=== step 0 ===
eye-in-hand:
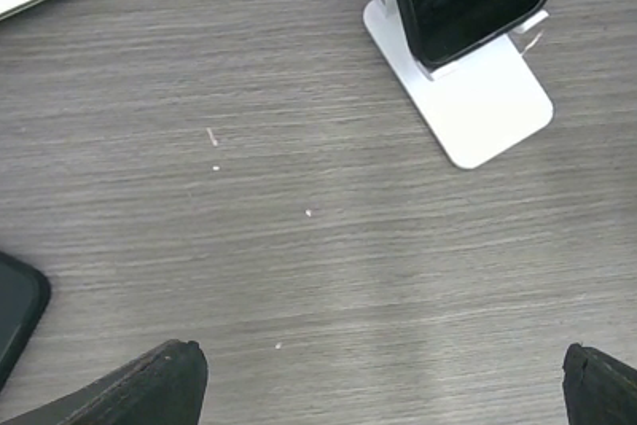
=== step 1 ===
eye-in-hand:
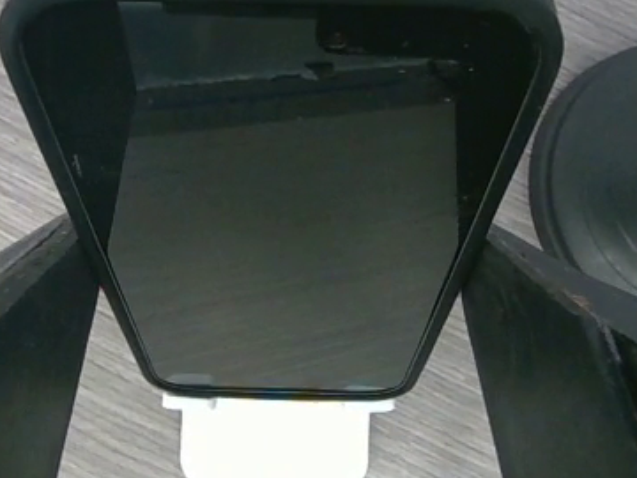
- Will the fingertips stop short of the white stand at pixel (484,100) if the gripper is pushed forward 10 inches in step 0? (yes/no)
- no
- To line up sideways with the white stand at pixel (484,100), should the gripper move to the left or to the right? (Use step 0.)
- right
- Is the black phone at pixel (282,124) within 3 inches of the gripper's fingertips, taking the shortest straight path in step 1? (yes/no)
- yes
